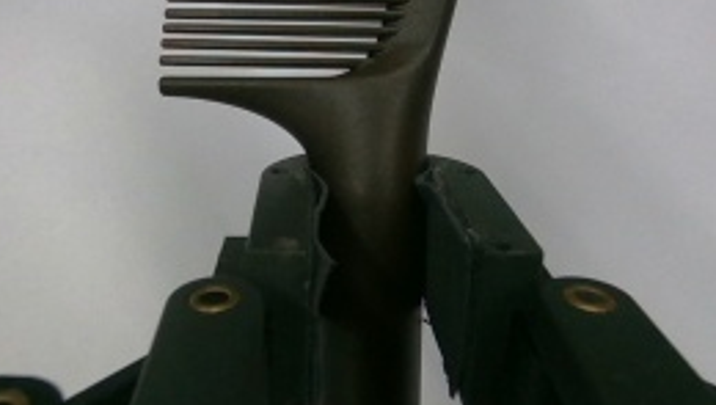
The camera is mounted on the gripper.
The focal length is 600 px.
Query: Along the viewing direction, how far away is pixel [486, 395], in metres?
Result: 0.079 metres
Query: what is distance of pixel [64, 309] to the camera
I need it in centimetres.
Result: 17.5 centimetres
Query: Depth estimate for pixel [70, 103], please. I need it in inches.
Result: 7.8 inches
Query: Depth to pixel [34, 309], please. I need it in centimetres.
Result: 17.5 centimetres
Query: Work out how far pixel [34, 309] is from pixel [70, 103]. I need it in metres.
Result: 0.071 metres
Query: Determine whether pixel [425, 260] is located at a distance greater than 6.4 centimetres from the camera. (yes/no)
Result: yes
